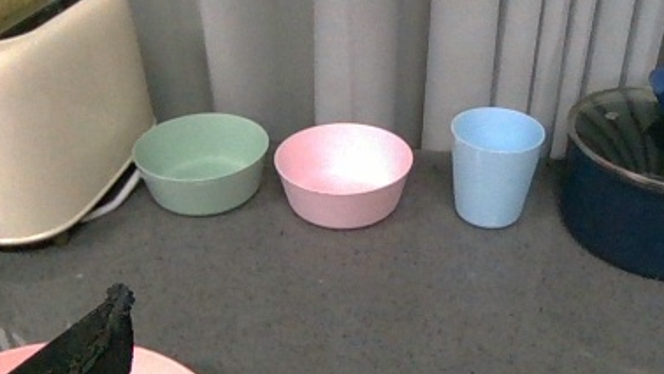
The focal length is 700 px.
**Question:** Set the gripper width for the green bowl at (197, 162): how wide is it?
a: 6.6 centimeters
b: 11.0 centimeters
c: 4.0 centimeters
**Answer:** b

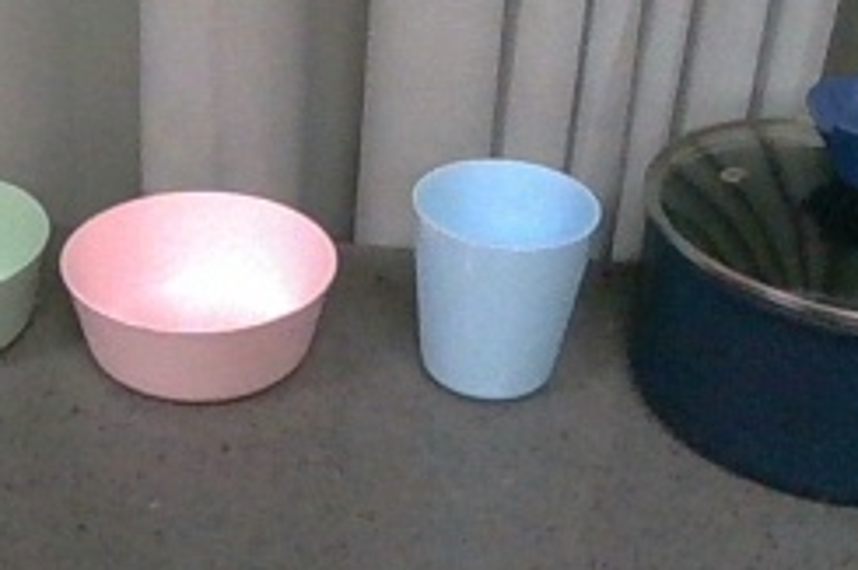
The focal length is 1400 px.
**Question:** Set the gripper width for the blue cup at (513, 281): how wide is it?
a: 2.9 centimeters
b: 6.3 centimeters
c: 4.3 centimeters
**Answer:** b

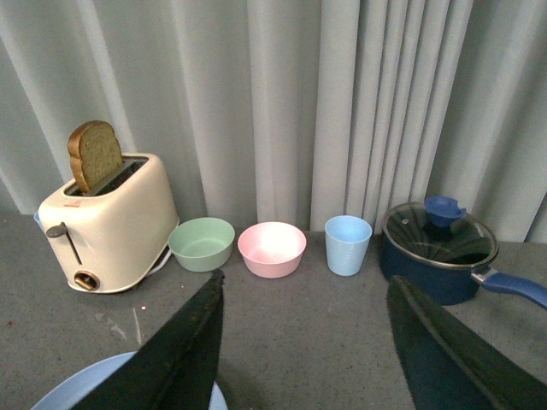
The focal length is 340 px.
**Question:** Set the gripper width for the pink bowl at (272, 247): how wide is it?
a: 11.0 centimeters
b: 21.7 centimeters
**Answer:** a

